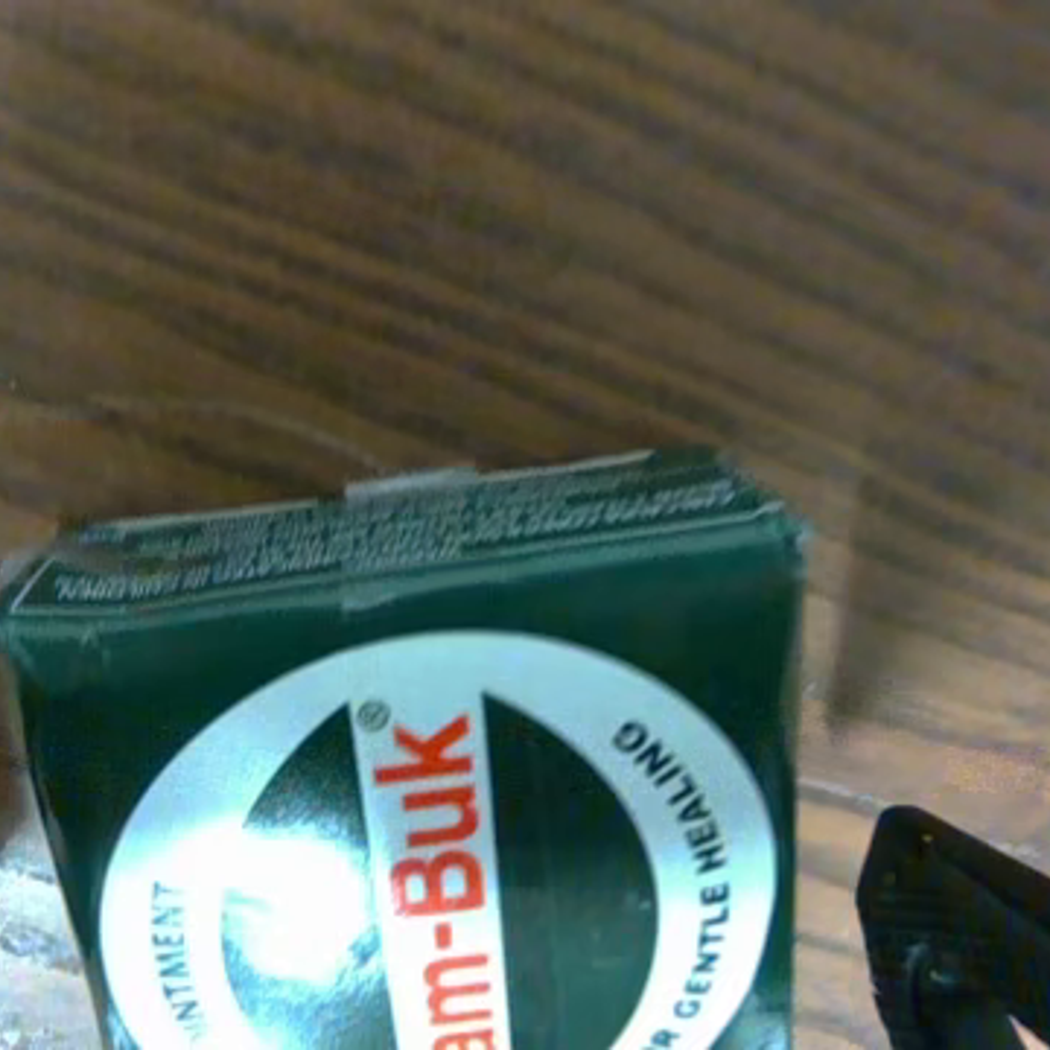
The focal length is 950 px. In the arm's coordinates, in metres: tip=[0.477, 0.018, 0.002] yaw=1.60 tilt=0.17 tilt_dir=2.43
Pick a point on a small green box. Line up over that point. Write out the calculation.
Small green box: pixel (412, 701)
Going straight down, the gripper lands at: (379, 862)
Error right in the image ≈ 0.001 m
Error up in the image ≈ 0.028 m
Image right, in the arm's axes = (cos(yaw), sin(yaw)) = (cos(1.60), sin(1.60)) = (-0.029, 1.000)
Image up, in the arm's axes = (-sin(yaw), cos(yaw)) = (-1.000, -0.029)
Move = error right × image right + error up × image up = 0.001 × (-0.029, 1.000) + 0.028 × (-1.000, -0.029) = (-0.028, 0.000) m
Goal = tip + move = (0.477, 0.018) + (-0.028, 0.000) = (0.449, 0.018) m
Distance to move = √((-0.028)² + 0.000²) = 0.028 m
Lined up before the move (within 0.02 m)? 0.028 ≥ 0.02, so no
